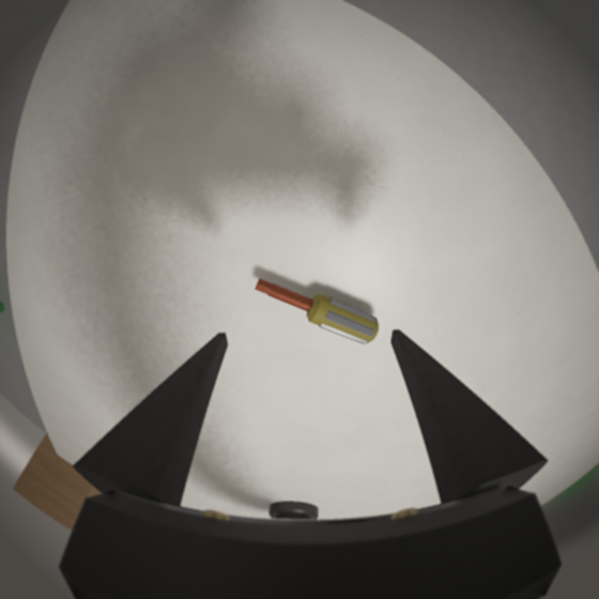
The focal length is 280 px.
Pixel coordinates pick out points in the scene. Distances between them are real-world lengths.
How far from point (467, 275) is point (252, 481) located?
39.0 cm

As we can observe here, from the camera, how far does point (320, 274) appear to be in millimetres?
186

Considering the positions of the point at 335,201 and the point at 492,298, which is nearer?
the point at 335,201

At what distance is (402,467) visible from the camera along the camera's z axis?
1.033ft

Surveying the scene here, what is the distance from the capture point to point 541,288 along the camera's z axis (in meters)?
0.179

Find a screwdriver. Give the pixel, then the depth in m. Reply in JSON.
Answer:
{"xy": [327, 312], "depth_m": 0.177}

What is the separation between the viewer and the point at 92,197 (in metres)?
0.162

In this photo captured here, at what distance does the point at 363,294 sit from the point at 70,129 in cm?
26.7

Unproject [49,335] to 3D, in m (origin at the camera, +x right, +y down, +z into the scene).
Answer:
(-0.303, 0.043, 0.235)

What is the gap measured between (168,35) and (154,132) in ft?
0.238

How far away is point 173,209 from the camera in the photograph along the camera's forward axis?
16.7 cm

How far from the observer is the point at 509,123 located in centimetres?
79.3

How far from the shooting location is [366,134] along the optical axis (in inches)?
5.54

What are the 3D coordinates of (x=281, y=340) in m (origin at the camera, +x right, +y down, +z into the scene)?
(-0.014, 0.032, 0.214)

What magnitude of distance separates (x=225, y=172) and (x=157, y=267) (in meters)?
0.089

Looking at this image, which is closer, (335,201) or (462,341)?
(335,201)

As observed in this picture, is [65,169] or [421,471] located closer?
[65,169]

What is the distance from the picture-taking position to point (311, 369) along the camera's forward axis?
22.7 centimetres
